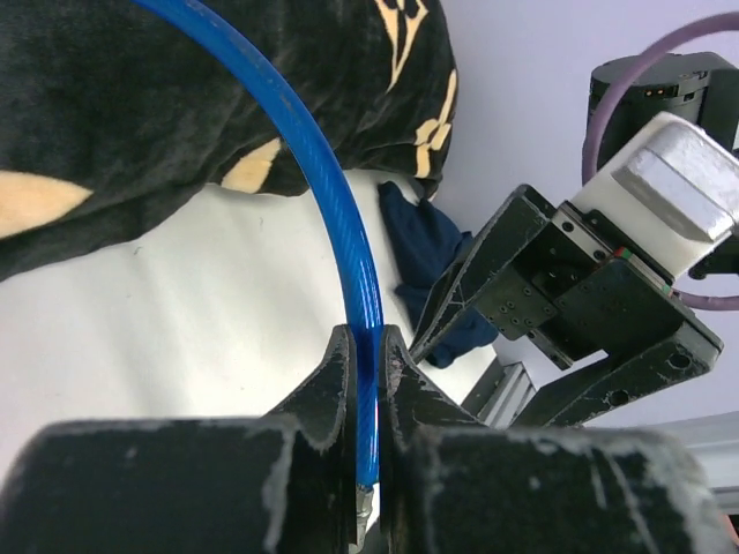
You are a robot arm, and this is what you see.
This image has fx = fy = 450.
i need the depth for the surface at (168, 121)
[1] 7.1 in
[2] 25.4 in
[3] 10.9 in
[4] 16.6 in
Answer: 3
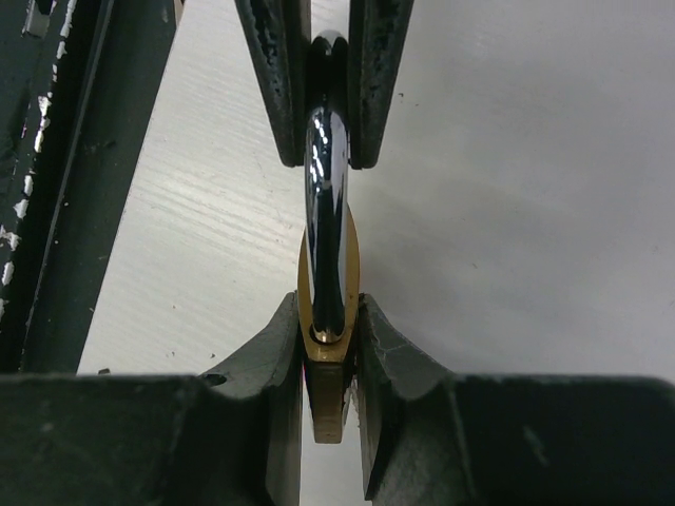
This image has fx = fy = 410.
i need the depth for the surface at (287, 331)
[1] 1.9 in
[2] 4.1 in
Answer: 2
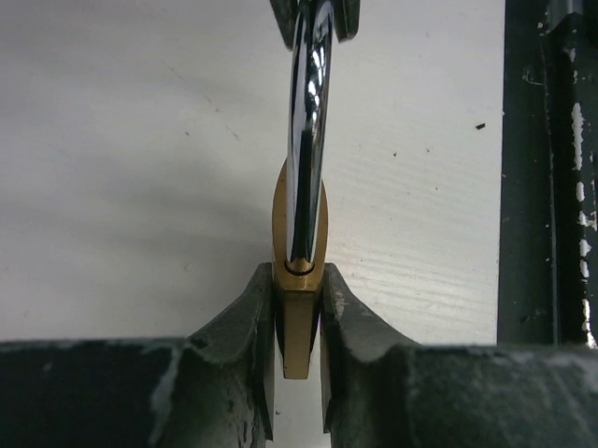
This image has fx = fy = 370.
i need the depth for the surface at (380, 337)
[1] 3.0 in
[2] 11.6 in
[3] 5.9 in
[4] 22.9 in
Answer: 1
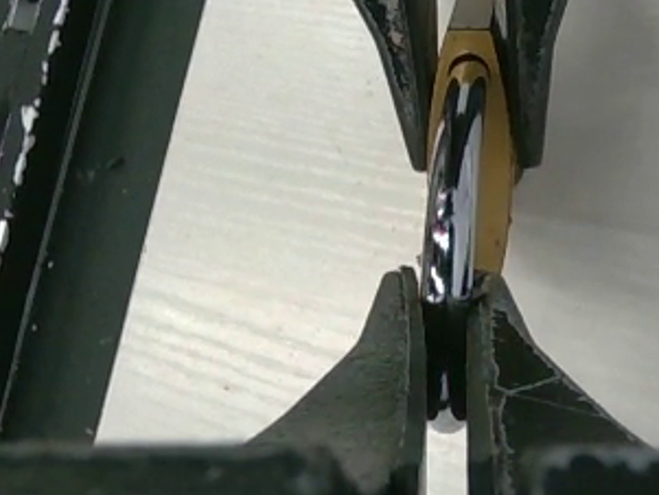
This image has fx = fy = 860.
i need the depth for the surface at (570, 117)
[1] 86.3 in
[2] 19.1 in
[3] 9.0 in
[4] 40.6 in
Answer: 3
